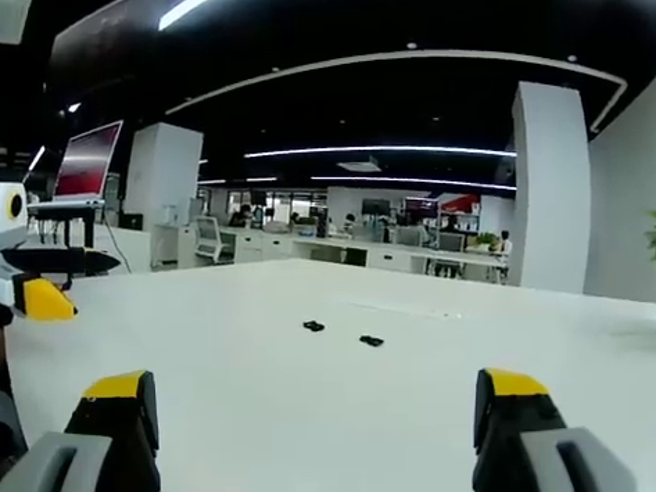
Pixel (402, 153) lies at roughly 4.73 meters from the camera.
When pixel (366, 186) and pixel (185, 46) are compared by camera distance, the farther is pixel (366, 186).
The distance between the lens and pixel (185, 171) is 4.57 meters.
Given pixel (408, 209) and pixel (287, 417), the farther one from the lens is pixel (408, 209).
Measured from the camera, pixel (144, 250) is 1.90 meters away.
